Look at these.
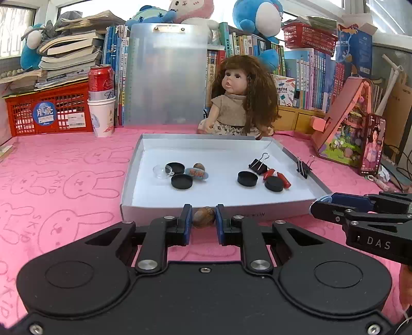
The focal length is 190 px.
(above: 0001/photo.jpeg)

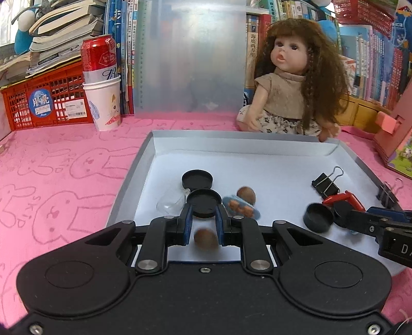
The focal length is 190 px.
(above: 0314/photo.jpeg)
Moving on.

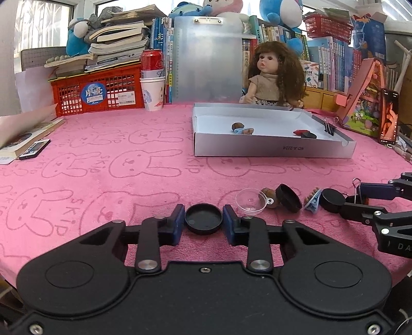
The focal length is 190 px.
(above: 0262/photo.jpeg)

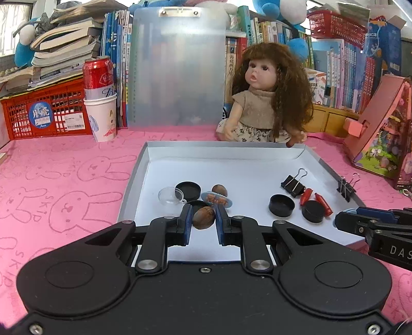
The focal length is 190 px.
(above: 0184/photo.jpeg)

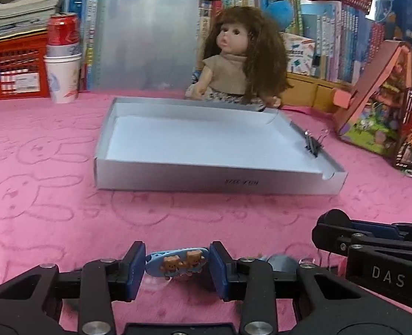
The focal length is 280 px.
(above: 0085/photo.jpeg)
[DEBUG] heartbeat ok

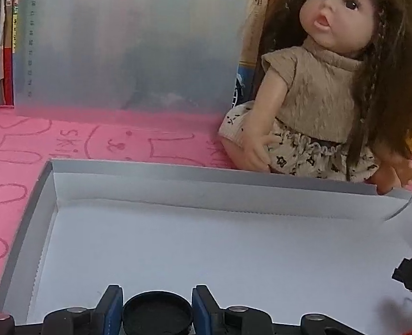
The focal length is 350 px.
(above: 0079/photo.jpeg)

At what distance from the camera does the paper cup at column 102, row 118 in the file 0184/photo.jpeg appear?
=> Around 35.7 cm.
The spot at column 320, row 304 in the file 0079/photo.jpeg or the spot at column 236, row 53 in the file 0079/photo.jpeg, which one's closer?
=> The spot at column 320, row 304 in the file 0079/photo.jpeg.
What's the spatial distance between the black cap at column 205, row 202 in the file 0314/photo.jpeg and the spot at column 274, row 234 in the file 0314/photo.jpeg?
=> Around 9.7 cm.
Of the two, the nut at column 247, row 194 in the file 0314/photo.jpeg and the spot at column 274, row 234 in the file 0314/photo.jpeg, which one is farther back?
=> The nut at column 247, row 194 in the file 0314/photo.jpeg.
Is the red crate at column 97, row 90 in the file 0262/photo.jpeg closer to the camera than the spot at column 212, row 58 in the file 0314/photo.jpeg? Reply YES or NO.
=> NO.
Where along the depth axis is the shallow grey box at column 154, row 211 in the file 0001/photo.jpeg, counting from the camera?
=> Around 19.7 cm.
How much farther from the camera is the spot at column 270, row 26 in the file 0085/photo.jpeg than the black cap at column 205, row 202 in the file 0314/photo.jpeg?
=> 29.7 cm.
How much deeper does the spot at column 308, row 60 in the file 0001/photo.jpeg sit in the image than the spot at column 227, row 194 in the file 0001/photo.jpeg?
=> Around 24.1 cm.
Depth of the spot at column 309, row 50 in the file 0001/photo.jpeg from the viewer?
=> Around 53.0 cm.
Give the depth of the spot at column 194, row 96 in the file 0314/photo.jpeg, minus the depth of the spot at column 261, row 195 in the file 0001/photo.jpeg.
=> 8.9 cm.
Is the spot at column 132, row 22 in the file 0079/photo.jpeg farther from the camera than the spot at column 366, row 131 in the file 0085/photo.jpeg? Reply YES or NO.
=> NO.
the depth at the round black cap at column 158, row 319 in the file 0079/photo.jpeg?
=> Around 14.7 cm.
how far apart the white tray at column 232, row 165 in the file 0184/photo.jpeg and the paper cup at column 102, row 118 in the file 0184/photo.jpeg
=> Around 28.2 cm.
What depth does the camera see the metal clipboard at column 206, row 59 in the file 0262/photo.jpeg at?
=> Around 56.2 cm.
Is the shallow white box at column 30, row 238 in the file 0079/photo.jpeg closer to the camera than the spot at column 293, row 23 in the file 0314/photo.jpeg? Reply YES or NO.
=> YES.
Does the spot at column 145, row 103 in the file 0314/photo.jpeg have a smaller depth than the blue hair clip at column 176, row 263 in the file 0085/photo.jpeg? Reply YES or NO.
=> NO.
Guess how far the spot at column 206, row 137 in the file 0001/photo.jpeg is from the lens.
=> Around 41.5 cm.
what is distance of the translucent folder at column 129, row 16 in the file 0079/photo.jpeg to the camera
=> Around 32.9 cm.
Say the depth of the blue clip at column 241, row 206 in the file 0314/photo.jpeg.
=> Around 16.7 cm.
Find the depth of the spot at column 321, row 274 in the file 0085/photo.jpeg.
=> Around 8.8 cm.
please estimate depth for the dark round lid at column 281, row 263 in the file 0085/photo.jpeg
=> Around 20.9 cm.
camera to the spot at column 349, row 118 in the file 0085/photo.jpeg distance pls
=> Around 51.3 cm.
